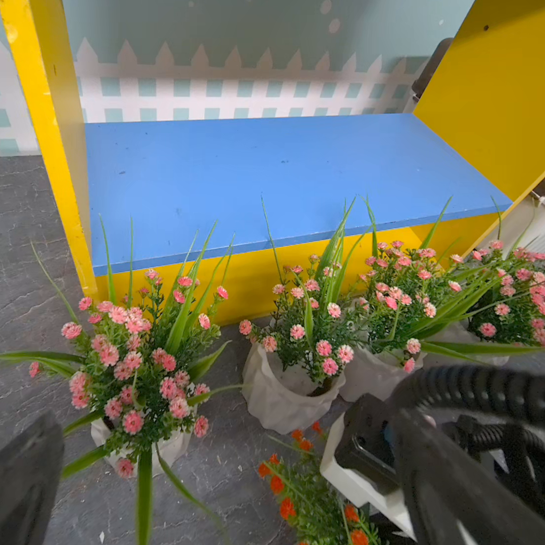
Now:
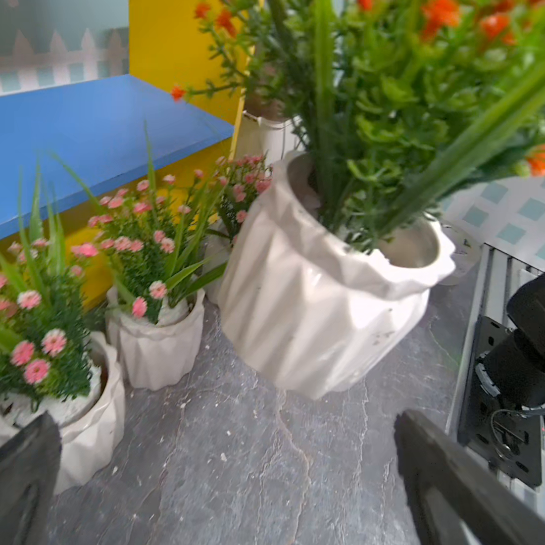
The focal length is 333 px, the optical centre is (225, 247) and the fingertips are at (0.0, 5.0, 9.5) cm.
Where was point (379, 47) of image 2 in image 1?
out of view
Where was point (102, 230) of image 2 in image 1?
[374, 270]
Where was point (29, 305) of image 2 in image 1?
[334, 314]
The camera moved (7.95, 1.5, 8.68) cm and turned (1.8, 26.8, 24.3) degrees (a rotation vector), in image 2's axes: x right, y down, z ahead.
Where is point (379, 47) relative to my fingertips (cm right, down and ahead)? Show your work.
Same point in image 1: out of view, so can't triangulate
Depth by eye ~ 8.8 cm
Right of the camera ~ 4.1 cm
Down from the camera ~ -5.0 cm
Offset = (right, down, depth) - fingertips = (4.1, -5.0, 8.8) - (0.0, 5.0, 9.5) = (4.1, -10.0, -0.7) cm
Between the fingers? no
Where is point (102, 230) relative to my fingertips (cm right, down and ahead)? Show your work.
Same point in image 1: (374, 270)
Lens distortion: small
Without the rotation = (374, 270) rotated by (-1.8, -26.8, -24.3) degrees = (212, 251)
Disparity in x = 212 - 102 = 110 px
Pixels from centre = 212 - 225 = -13 px
Depth = (focal length * move right - pixels from centre * move ahead) / disparity = (333 * 7.95 - (-13) * 8.68) / 110 = (2647.35 - (-112.84)) / 110 = 2760.19 / 110 = 25.1 cm
Right of the camera = (x - centre x) * depth / focal length = (102 - 225) * 25.1 / 333 = -9.3 cm
Down from the camera = (y - centre y) * depth / focal length = (230 - 247) * 25.1 / 333 = -1.3 cm
Offset = (right, down, depth) - fingertips = (-9.3, -1.3, 25.1) - (0.0, 5.0, 9.5) = (-9.3, -6.3, 15.6) cm
Between the fingers? no
